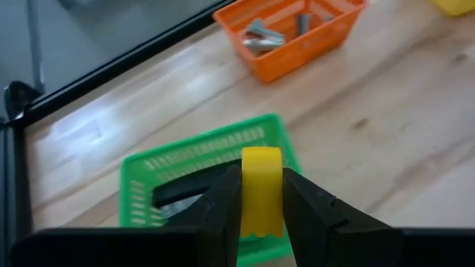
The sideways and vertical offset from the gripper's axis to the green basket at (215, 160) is 1.3 inches to the left and 1.9 inches down.
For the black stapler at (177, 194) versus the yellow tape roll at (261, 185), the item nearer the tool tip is the yellow tape roll.
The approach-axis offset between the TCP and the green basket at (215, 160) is 4.6 inches.
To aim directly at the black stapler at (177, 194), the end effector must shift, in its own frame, down.
